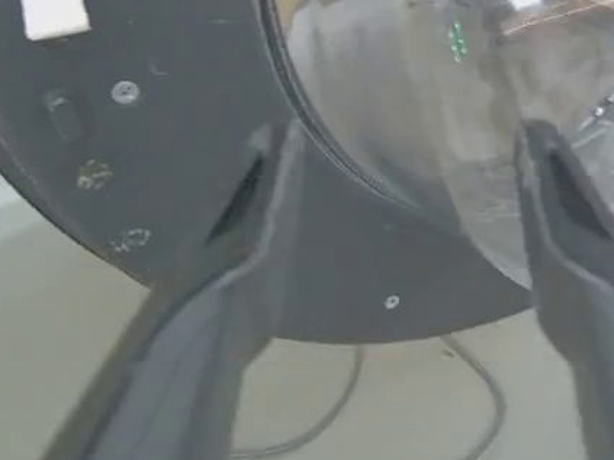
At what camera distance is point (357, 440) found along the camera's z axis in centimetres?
65.1

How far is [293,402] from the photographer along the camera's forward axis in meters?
0.685

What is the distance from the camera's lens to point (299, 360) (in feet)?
2.349

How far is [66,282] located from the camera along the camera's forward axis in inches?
33.55

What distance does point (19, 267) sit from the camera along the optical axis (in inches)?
34.53

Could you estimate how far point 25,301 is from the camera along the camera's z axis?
834mm

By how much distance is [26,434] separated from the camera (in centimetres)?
71.0

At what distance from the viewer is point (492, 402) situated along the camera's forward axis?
661 mm
